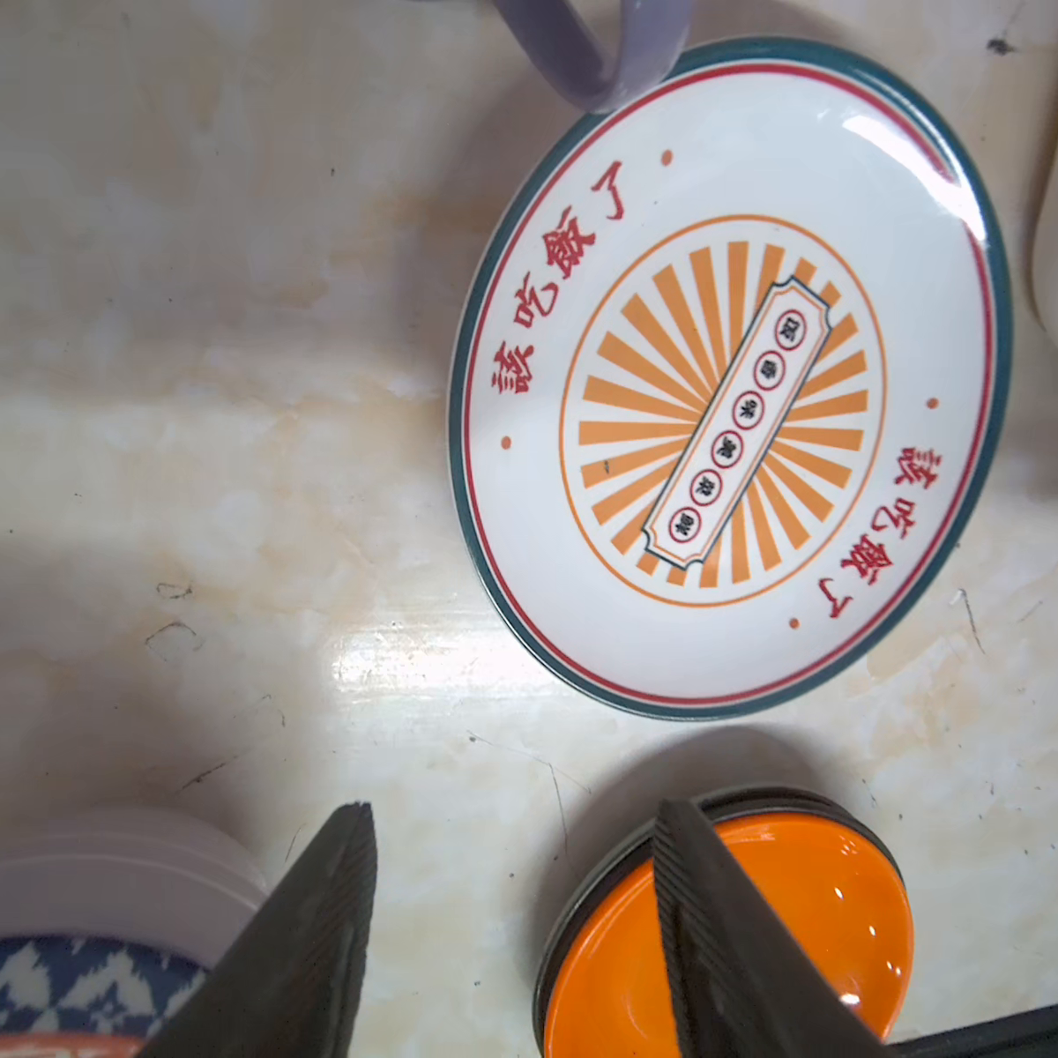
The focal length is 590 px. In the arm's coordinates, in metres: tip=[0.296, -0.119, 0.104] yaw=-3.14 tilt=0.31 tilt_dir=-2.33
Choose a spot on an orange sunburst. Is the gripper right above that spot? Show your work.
Orange sunburst: at (730, 376)
Going straight down, the gripper lands at: (432, 599)
Error right in the image ≈ 0.091 m
Error up in the image ≈ 0.065 m
Image right, in the arm's axes = (cos(yaw), sin(yaw)) = (cos(-3.14), sin(-3.14)) = (-1.000, -0.002)
Image up, in the arm's axes = (-sin(yaw), cos(yaw)) = (0.002, -1.000)
Move = error right · image right + error up · image up = 0.091 · (-1.000, -0.002) + 0.065 · (0.002, -1.000) = (-0.091, -0.065) m
New position = tip + move = (0.296, -0.119) + (-0.091, -0.065) = (0.205, -0.184) m
Distance to move = √((-0.091)² + (-0.065)²) = 0.112 m
Lined up (within 0.02 m)? 0.112 ≥ 0.02, so no
